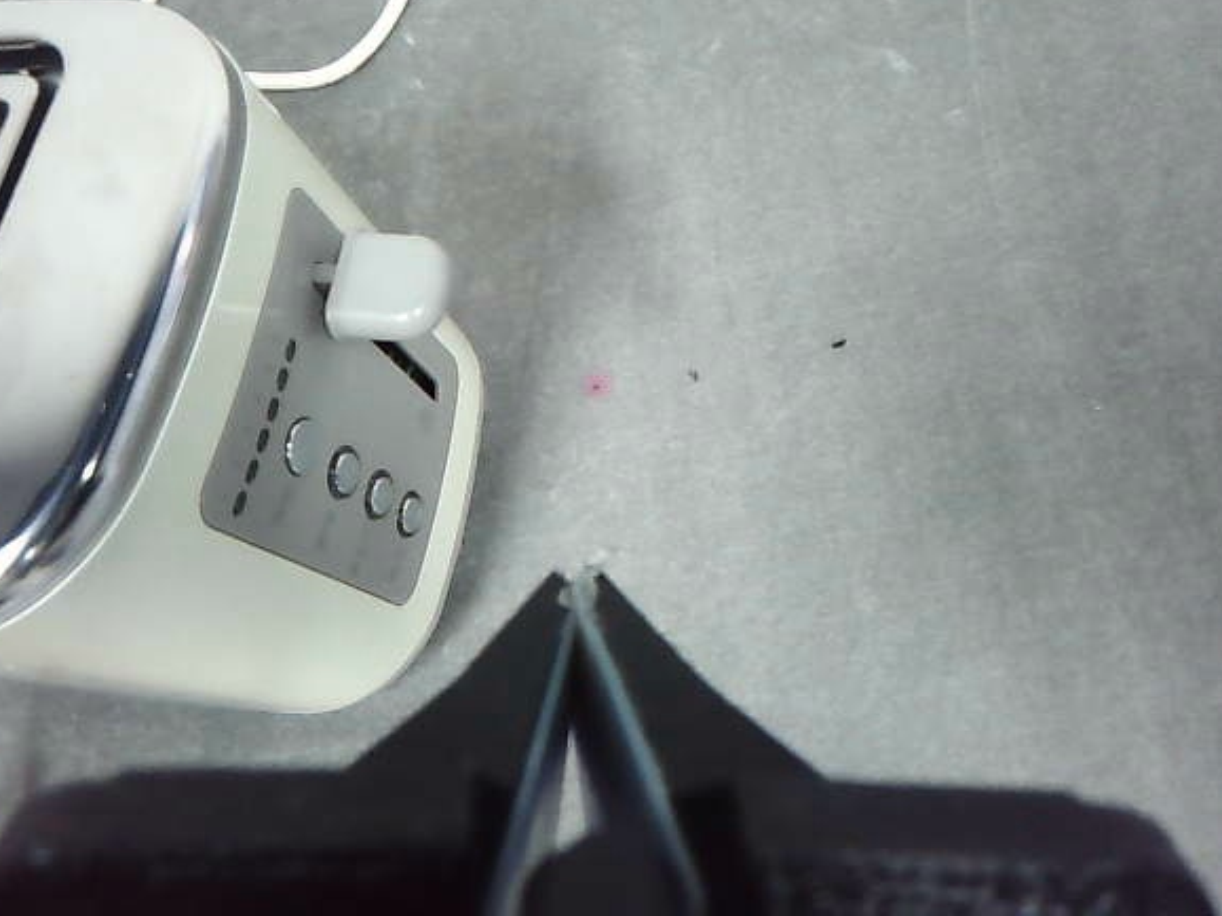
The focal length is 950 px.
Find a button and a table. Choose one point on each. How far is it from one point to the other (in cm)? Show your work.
Button: pixel (387, 285), depth ~ 23.4 cm
Table: pixel (912, 218), depth ~ 35.4 cm
Difference across the image ~ 17.4 cm
Depth difference = 35.4 - 23.4 = 12.0 cm
Total distance = sqrt(difference across the image**2 + depth difference**2) = sqrt(17.4**2 + 12.0**2) = 21.1 cm
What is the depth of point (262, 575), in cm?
23.2
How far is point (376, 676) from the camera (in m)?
0.30
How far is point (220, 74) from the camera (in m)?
0.21
